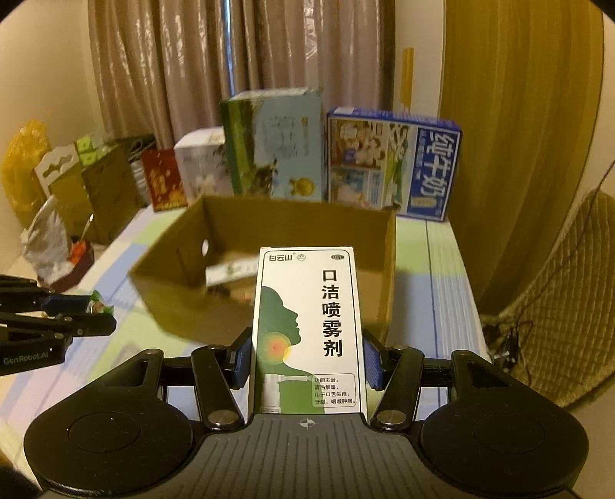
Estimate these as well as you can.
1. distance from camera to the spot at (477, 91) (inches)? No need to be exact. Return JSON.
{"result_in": 19}
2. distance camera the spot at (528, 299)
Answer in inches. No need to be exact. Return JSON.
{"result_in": 27}
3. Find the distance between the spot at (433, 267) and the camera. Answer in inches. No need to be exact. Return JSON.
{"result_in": 20}
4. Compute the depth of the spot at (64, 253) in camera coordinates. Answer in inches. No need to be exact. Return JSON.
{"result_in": 36}
